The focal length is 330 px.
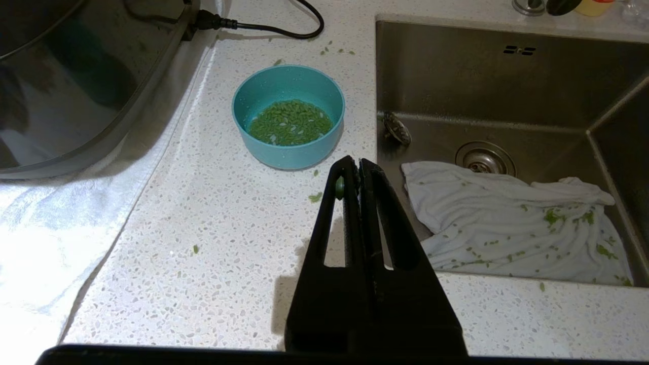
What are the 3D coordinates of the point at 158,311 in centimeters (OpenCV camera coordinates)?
(-13.1, 10.0, 25.4)

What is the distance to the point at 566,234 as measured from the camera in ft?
1.627

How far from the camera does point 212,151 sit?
0.331 m

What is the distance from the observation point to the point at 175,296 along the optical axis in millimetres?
260

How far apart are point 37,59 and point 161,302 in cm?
18.6

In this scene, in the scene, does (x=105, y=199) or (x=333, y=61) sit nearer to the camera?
(x=105, y=199)

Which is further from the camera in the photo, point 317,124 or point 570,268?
point 570,268

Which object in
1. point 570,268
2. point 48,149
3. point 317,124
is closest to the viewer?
point 48,149

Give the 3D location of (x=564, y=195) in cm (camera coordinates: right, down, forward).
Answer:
(37.9, 1.9, 51.2)

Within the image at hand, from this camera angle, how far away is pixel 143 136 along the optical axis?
332mm

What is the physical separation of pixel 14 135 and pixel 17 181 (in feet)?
0.361

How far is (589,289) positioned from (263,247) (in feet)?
0.898

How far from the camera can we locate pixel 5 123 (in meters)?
0.208

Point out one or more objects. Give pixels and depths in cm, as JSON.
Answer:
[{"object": "steel sink", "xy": [506, 76], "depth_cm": 52.9}, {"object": "white cloth", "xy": [516, 217], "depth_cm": 50.0}, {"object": "teal bowl", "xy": [288, 86], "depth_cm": 34.5}, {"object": "speckled counter", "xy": [203, 217], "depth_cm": 29.5}]

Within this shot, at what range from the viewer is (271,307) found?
0.257 m

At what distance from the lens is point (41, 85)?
0.671ft

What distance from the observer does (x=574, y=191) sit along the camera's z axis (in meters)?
0.517

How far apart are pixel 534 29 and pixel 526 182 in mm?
236
